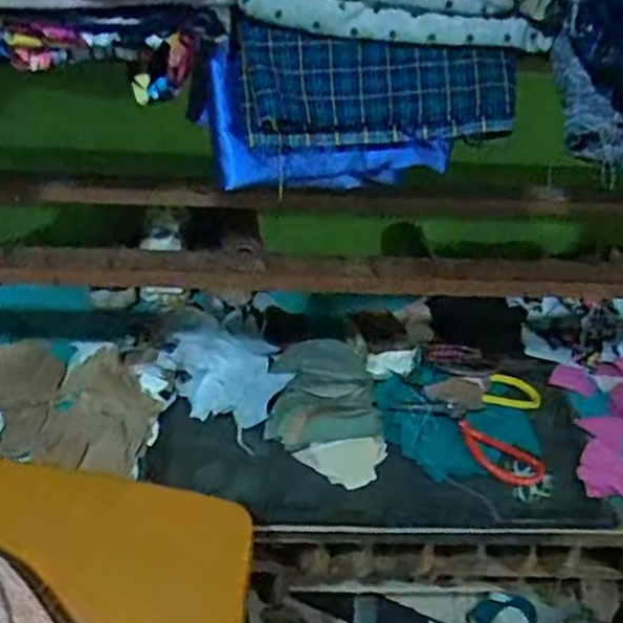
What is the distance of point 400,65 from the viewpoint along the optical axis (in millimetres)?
561

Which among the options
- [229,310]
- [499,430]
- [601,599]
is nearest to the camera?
[499,430]

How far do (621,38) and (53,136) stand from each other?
0.749 meters

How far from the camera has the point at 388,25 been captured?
54.4 cm

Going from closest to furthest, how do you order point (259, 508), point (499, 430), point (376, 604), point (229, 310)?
point (259, 508), point (499, 430), point (229, 310), point (376, 604)

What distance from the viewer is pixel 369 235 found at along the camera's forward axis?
1.069 m

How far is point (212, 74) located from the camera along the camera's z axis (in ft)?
1.767

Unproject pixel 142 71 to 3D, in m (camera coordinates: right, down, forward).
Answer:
(-0.125, -0.177, 0.538)

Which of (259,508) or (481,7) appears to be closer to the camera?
(481,7)

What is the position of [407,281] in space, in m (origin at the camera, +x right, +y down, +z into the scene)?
(0.097, -0.030, 0.730)

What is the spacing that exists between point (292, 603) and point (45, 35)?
3.738 ft

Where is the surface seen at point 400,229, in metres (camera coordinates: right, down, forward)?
(0.132, -0.121, 1.083)

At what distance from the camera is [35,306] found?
3.388ft

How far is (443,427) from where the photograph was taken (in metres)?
0.877

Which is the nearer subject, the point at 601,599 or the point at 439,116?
the point at 439,116

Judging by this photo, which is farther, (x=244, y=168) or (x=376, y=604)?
(x=376, y=604)

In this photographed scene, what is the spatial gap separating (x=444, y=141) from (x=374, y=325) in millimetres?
509

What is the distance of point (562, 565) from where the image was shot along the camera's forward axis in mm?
1011

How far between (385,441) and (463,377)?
14.3 centimetres

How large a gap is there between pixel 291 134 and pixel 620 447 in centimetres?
60.3

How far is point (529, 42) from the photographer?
0.556 metres

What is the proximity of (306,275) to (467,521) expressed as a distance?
343mm

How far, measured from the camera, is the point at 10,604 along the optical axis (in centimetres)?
54.8
